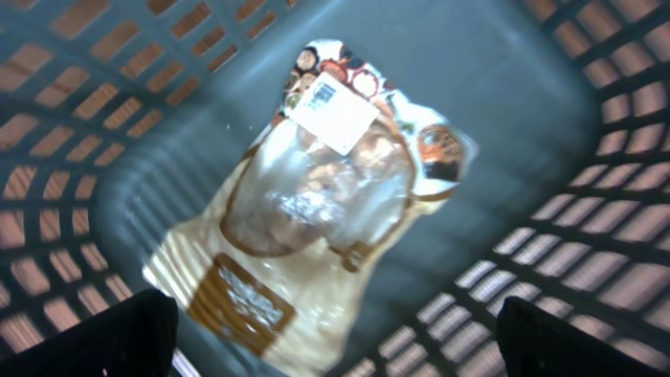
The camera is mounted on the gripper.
Operator: The basket at [142, 80] left of the gripper? (yes/no)
Robot: yes
Operator: How far ahead of your fingertips is the basket at [142, 80], counting only the way the gripper faces, in centimeters? No need to be exact. Don't use digits.
Robot: fifteen centimetres
